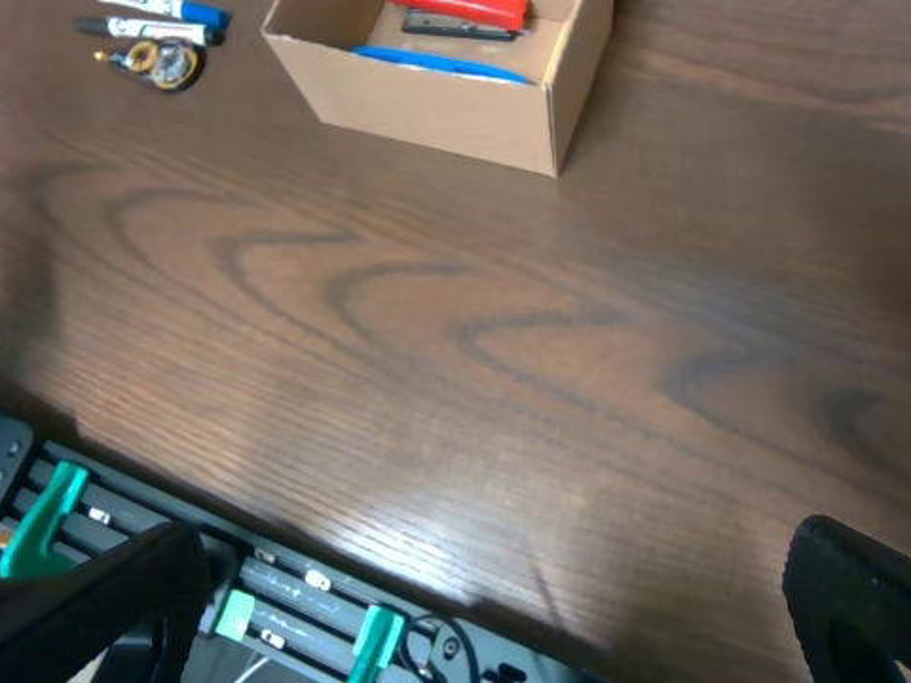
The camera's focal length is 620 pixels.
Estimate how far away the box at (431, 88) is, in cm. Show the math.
True span ≈ 19.9 cm
Edge pixels: (300, 88), (589, 88)
Span in pixels = 589 − 300 = 289 px
Depth = focal length × true span / span in pixels = 620 × 19.9 / 289 = 42.7 cm
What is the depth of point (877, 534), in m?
0.34
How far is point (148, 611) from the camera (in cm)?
8.2
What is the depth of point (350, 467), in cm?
39.8
